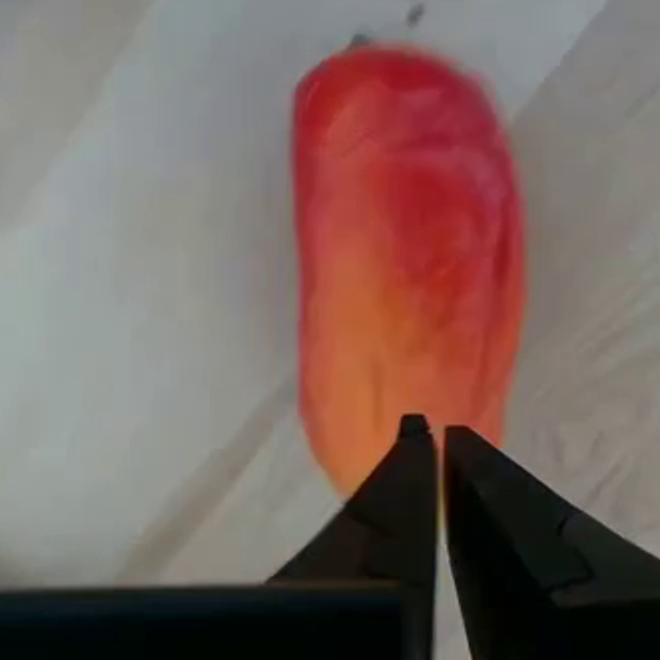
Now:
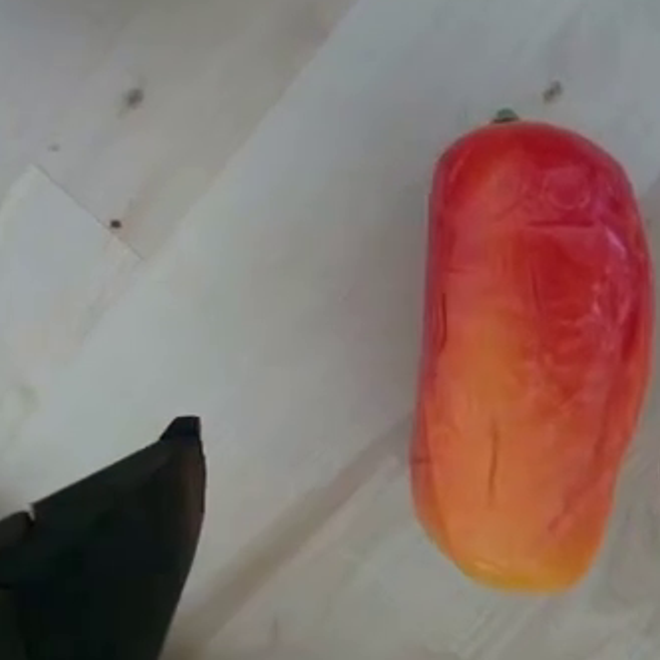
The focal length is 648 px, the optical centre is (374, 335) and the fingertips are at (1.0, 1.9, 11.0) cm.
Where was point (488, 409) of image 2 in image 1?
[365, 346]
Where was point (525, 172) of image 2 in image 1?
[381, 97]
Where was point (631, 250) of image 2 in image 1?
[498, 170]
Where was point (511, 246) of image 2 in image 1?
[373, 175]
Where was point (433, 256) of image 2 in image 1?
[297, 193]
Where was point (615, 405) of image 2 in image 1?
[494, 331]
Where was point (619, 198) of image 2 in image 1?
[482, 117]
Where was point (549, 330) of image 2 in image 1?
[417, 260]
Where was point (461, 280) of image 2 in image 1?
[326, 215]
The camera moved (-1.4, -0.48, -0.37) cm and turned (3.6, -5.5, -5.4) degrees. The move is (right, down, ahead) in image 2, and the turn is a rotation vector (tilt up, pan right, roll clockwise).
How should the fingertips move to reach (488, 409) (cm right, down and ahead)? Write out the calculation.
In image 1: (365, 346)
Lens distortion: small
With the camera's turn undone = (365, 346) rotated by (-3.6, 5.5, 5.4) degrees = (424, 389)
Disparity in x = 424 - 488 = -64 px
Pixels from centre = 424 - 374 = 50 px
Depth = (focal length * move right - pixels from centre * move ahead) / disparity = (648 * (-1.4) - 50 * (-0.37)) / (-64) = (-907.2 - (-18.5)) / (-64) = -888.7 / (-64) = 13.9 cm
Right of the camera = (x - centre x) * depth / focal length = (488 - 374) * 13.9 / 648 = 2.4 cm
Down from the camera = (y - centre y) * depth / focal length = (409 - 335) * 13.9 / 648 = 1.6 cm
Offset = (right, down, depth) - fingertips = (2.4, 1.6, 13.9) - (1.0, 1.9, 11.0) = (1.4, -0.3, 2.9) cm
Would closing now pinch that exact spot? no
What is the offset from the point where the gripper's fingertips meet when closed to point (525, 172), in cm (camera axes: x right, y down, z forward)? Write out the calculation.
In image 1: (381, 97)
Lens distortion: small
With the camera's turn undone = (381, 97) rotated by (-3.6, 5.5, 5.4) degrees = (463, 145)
Disparity in x = 463 - 525 = -62 px
Pixels from centre = 463 - 374 = 89 px
Depth = (focal length * move right - pixels from centre * move ahead) / disparity = (648 * (-1.4) - 89 * (-0.37)) / (-62) = (-907.2 - (-32.93)) / (-62) = -874.27 / (-62) = 14.1 cm
Right of the camera = (x - centre x) * depth / focal length = (525 - 374) * 14.1 / 648 = 3.3 cm
Down from the camera = (y - centre y) * depth / focal length = (172 - 335) * 14.1 / 648 = -3.5 cm
Offset = (right, down, depth) - fingertips = (3.3, -3.5, 14.1) - (1.0, 1.9, 11.0) = (2.3, -5.4, 3.1) cm
Would closing now pinch that exact spot? no
